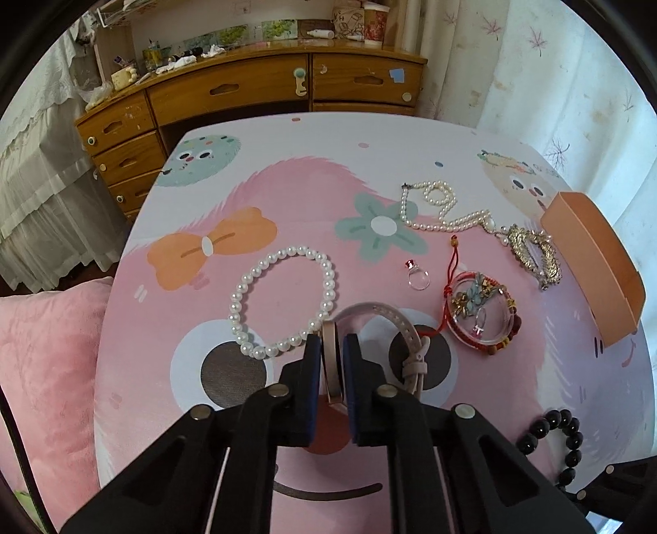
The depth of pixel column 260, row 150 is 0.252 meters.
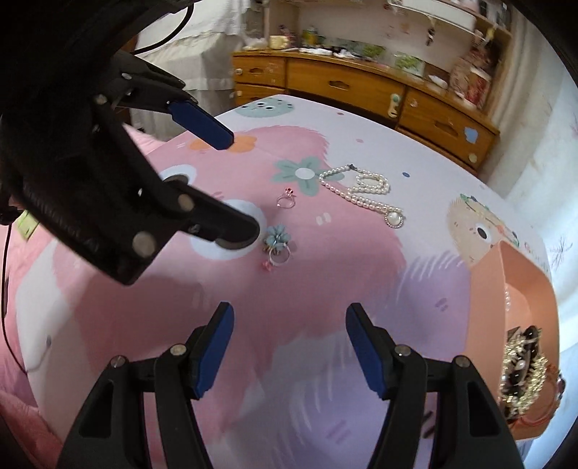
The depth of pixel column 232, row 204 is 0.203 meters.
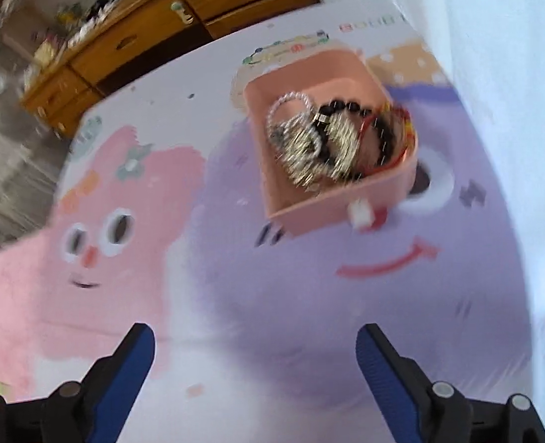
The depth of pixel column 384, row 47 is 0.323 meters.
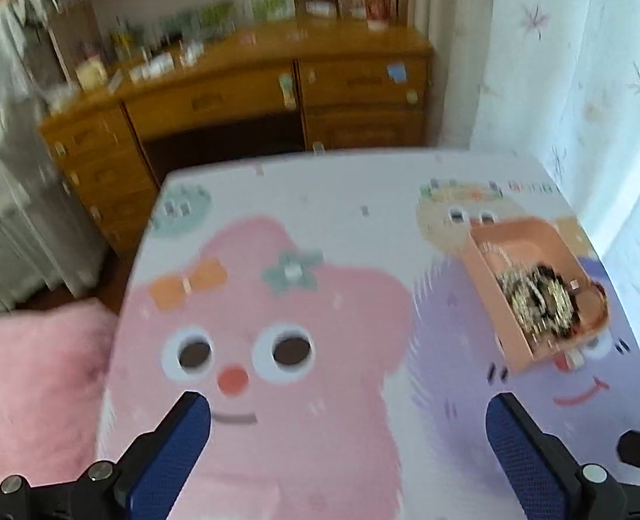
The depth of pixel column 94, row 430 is 0.482 meters.
